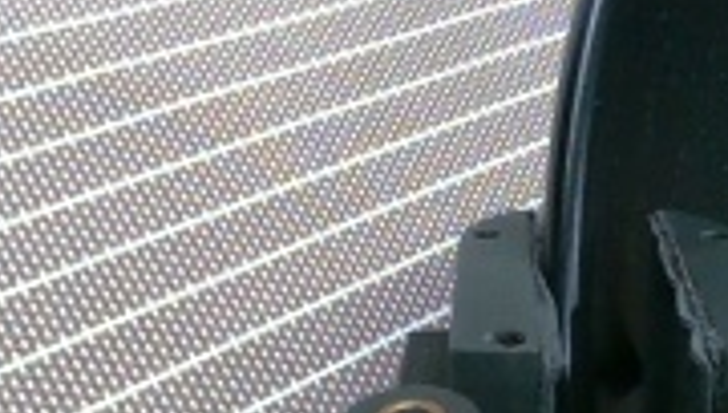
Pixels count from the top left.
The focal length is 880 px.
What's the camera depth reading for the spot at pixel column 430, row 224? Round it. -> 7in
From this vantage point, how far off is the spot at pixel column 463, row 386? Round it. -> 3in
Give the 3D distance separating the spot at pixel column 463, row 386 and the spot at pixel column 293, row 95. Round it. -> 5in
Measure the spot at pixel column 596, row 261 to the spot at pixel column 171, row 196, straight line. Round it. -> 4in
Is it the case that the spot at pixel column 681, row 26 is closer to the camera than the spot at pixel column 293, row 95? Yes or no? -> Yes
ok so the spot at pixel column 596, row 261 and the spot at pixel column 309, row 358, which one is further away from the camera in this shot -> The spot at pixel column 309, row 358
